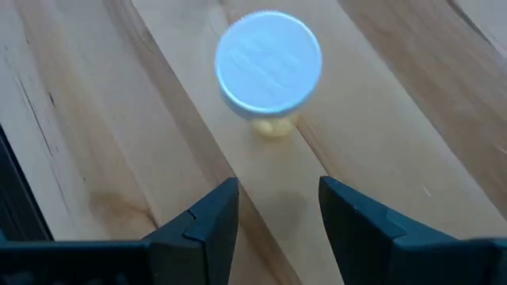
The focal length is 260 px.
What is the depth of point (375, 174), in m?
0.12
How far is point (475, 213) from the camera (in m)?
0.12
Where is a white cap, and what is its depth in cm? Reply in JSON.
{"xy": [268, 56], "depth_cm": 6.5}
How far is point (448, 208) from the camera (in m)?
0.12
